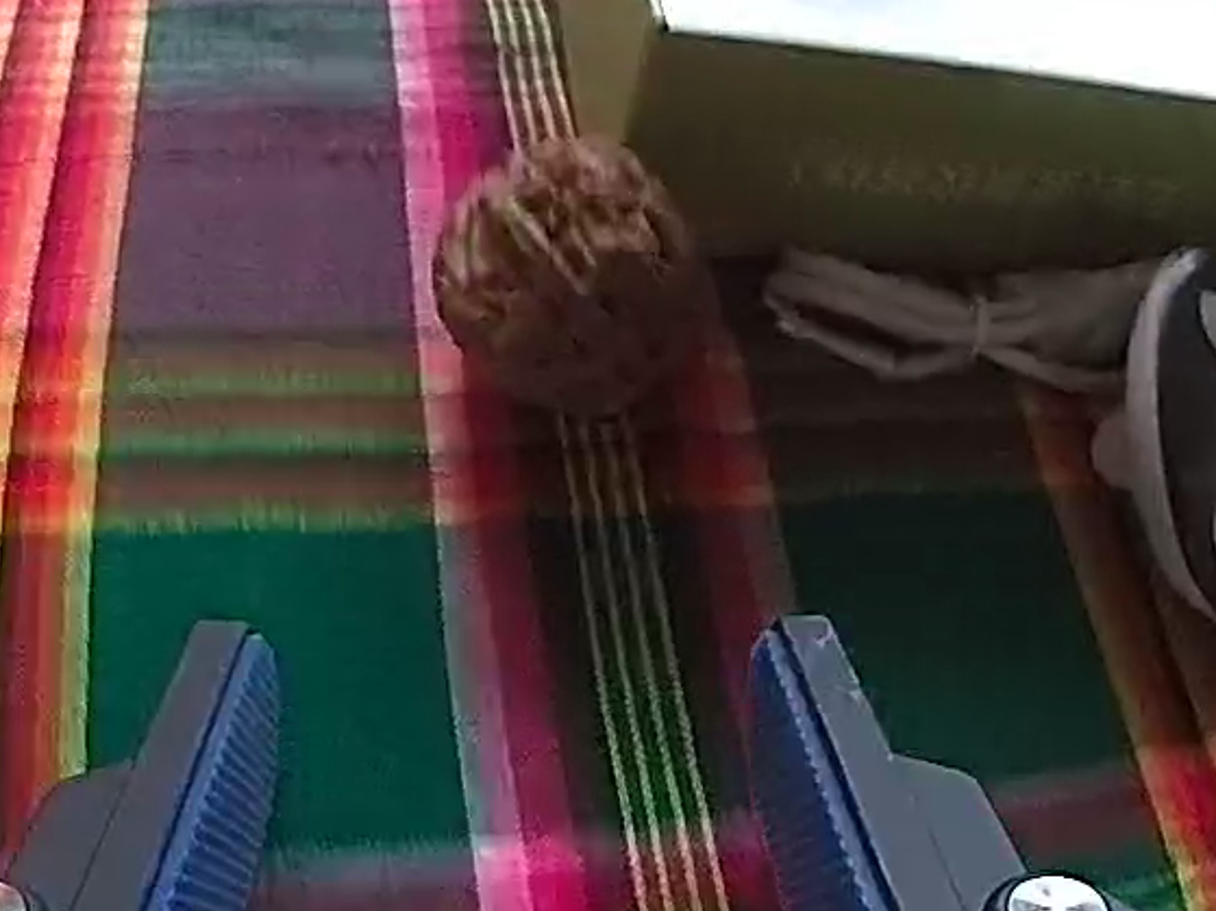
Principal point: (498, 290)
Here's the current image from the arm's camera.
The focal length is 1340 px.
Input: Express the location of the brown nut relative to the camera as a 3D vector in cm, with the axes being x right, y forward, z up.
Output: (0.6, 13.6, 0.4)
